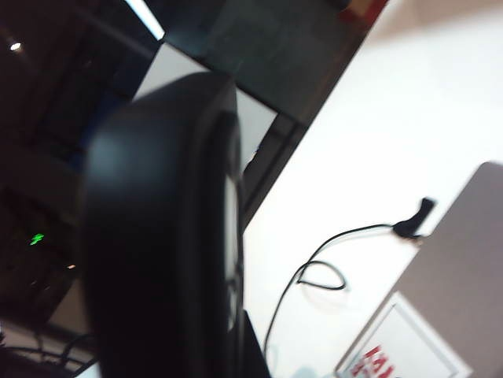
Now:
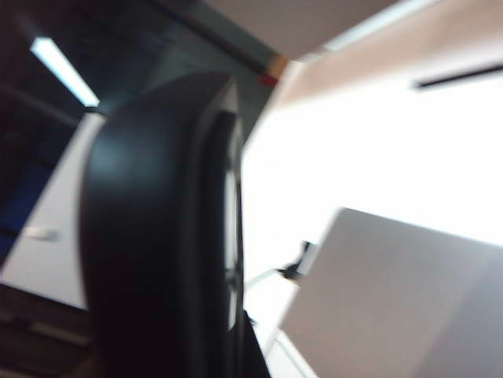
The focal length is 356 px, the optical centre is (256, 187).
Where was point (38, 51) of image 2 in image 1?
out of view
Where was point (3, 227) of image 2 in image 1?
[83, 148]
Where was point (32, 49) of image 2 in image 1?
out of view
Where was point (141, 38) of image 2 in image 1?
out of view
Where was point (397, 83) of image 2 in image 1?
out of view
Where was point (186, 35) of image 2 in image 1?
out of view
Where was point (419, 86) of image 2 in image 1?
out of view
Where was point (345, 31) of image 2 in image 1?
out of view
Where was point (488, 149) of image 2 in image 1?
out of view
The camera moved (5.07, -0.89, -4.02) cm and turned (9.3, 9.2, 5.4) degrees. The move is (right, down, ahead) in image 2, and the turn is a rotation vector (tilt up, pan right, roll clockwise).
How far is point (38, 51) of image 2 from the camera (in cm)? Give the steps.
Match in image 1: out of view, so can't triangulate
Estimated depth ≈ 276.9 cm
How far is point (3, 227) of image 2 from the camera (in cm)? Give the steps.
Match in image 1: (83, 148)
Lens distortion: small
With the camera's turn undone = (83, 148) rotated by (-9.3, -9.2, -5.4) degrees = (5, 226)
Parallax in x = 5 - 3 = 2 px, too small to triangulate
Estimated depth ≈ 304.3 cm
